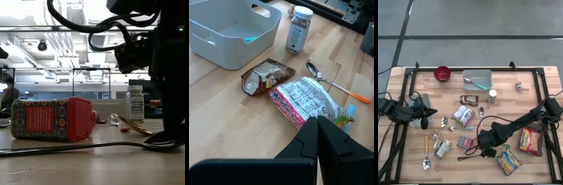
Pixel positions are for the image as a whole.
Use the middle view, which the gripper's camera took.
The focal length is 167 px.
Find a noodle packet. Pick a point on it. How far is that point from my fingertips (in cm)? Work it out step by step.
Where the fingertips would meet: pixel (315, 123), depth ≈ 11.0 cm
Noodle packet: pixel (306, 102), depth ≈ 26.4 cm
Ahead = object depth − fingertip depth = 26.4 − 11.0 = 15.4 cm
Right of the fingertips ≈ 0.0 cm
Down from the fingertips ≈ -0.7 cm
Total distance = √(ahead² + right² + down²) = √(15.4² + 0.0² + (-0.7)²) = 15.4 cm
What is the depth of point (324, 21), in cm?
65.4
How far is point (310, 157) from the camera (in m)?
0.058
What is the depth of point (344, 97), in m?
0.374
